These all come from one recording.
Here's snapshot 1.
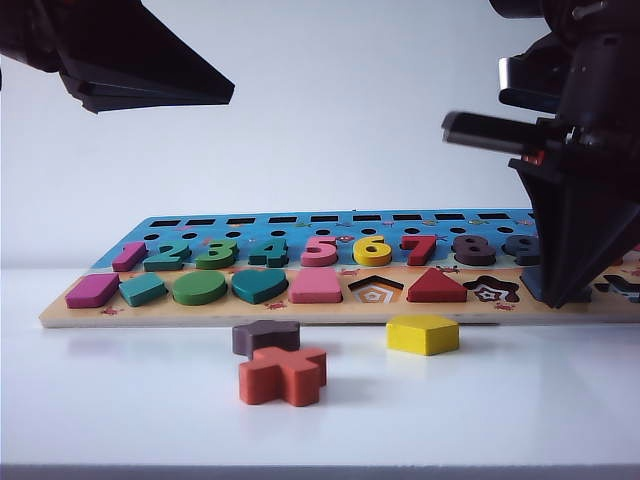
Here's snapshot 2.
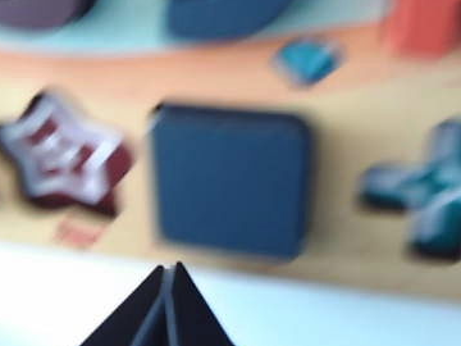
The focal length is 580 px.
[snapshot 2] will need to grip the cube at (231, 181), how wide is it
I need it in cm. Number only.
3.5
